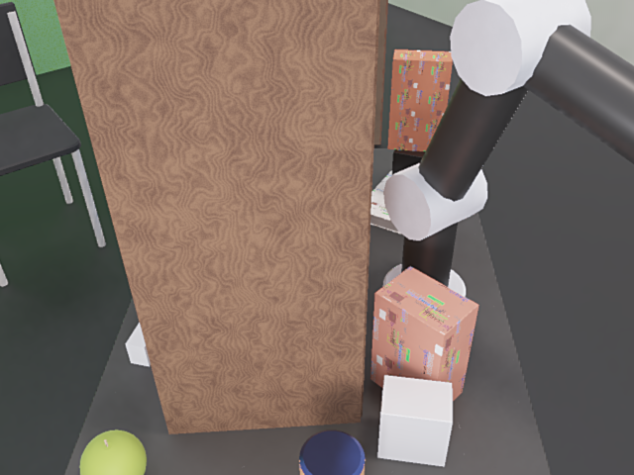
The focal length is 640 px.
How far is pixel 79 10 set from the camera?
1.569 feet

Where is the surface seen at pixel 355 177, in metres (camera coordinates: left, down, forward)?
(-0.035, -0.055, 0.587)

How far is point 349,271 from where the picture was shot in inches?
25.88

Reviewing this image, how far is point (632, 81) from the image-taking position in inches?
23.28

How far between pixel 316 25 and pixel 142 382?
0.57m

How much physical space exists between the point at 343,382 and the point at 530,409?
0.26 m

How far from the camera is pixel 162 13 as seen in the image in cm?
48.4

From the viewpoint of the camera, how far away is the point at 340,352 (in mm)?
732

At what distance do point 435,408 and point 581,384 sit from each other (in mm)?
1396

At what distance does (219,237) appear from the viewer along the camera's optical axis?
619 millimetres

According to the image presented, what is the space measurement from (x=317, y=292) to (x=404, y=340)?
0.527 feet

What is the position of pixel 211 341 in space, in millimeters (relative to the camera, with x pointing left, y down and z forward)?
(118, 116, 707)

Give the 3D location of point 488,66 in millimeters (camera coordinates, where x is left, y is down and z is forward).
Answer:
(-171, -170, 639)

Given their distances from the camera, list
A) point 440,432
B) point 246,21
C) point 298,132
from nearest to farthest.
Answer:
point 246,21
point 298,132
point 440,432

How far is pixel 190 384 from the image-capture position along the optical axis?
74.9cm

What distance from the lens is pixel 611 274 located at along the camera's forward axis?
91.28 inches

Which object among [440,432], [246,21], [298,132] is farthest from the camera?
[440,432]

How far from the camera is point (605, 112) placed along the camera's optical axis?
1.966 feet

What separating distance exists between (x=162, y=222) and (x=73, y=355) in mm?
1630

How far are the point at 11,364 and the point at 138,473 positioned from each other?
1.52 meters

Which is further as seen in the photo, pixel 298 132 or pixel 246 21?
pixel 298 132
